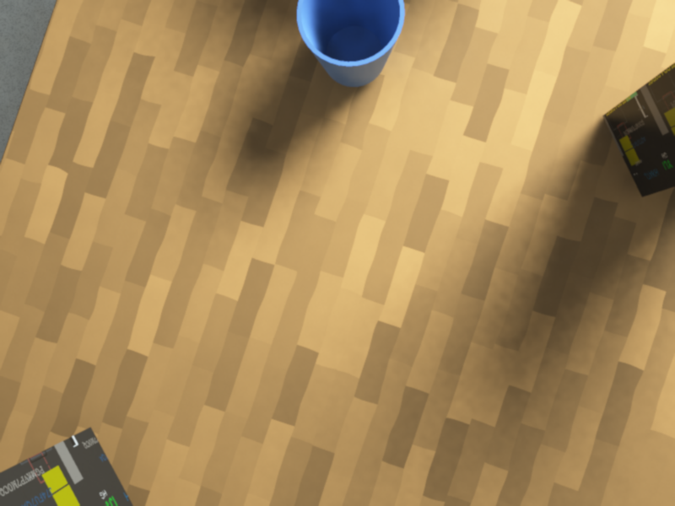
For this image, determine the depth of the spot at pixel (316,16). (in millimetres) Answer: 473 millimetres
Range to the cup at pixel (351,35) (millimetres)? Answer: 516 millimetres
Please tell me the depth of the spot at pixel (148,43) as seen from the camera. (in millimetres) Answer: 530 millimetres
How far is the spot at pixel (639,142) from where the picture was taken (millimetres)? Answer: 465 millimetres
